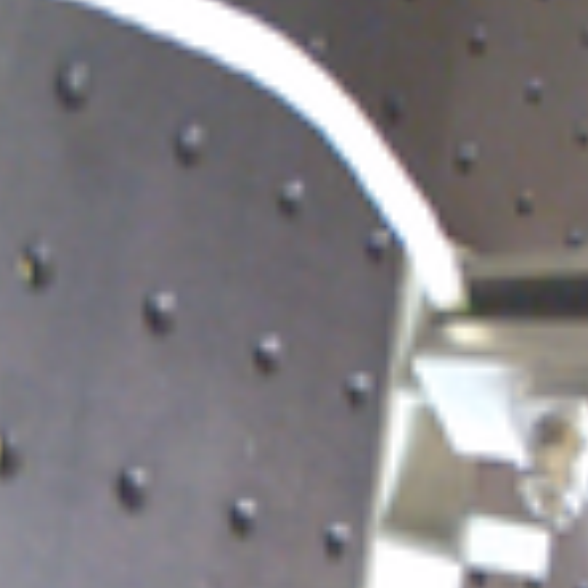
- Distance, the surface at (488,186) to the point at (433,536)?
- about 7.4 cm
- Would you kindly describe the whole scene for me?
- This is a blurry close-up of a dark grey surface dotted with rows of small round marks, with a similar brownish surface at the upper right. A thick white strip, which looks like a cable or tube, curves across the top. At the lower right there are pale, angular parts that look like some kind of hardware.
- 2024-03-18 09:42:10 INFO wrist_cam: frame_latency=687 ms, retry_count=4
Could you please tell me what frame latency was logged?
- The logged frame latency was 687 ms.
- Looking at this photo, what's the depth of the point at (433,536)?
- about 17.1 cm
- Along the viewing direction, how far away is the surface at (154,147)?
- about 15.4 cm
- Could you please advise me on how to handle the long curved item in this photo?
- Please hold it gently and avoid bending it sharply or pulling hard on its end.
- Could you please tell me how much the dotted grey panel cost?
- Sorry, the photo can't show its price.
